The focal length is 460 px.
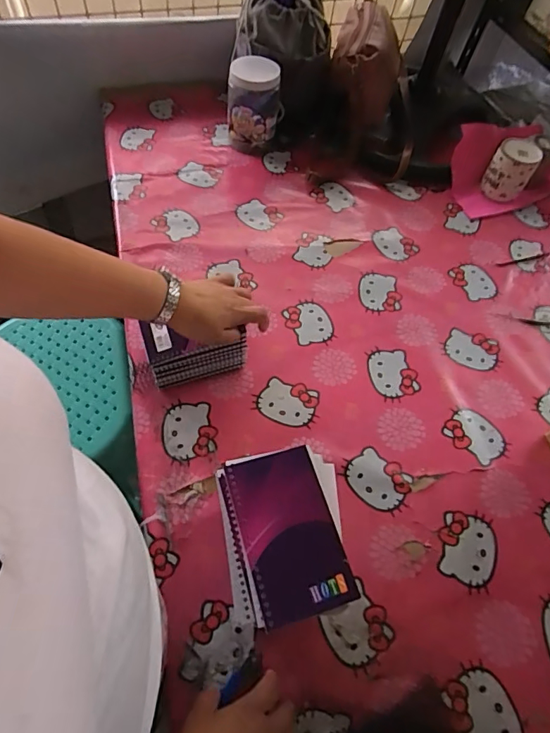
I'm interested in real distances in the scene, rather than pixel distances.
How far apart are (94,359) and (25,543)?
0.668m

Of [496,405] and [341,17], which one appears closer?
[496,405]

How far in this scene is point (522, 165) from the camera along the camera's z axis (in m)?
0.846

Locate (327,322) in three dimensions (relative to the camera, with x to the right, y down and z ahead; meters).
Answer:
(0.083, -0.075, 0.744)

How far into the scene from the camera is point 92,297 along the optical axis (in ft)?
1.443

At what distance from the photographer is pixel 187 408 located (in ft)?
2.154

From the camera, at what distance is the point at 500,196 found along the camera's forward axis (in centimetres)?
90.8

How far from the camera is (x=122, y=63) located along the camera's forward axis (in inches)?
36.30

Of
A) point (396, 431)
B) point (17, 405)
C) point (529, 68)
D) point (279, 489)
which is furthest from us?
point (529, 68)

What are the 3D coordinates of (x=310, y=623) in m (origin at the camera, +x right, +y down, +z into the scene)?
(0.038, 0.285, 0.551)

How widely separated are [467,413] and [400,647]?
31.2 centimetres

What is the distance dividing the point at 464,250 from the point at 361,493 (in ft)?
1.631

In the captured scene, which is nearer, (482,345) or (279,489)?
(279,489)

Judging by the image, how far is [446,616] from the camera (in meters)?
0.567

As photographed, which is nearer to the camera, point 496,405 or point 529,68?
point 496,405

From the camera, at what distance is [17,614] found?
183 mm

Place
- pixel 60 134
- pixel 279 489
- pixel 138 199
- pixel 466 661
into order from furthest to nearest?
pixel 60 134
pixel 138 199
pixel 466 661
pixel 279 489

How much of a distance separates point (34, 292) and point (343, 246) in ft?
1.866

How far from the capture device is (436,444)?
2.176ft

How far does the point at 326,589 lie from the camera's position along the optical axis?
39.4 centimetres

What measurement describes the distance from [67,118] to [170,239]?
44.2 cm

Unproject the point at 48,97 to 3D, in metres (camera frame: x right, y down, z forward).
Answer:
(-0.487, -0.578, 0.918)

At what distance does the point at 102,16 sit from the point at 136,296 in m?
0.770
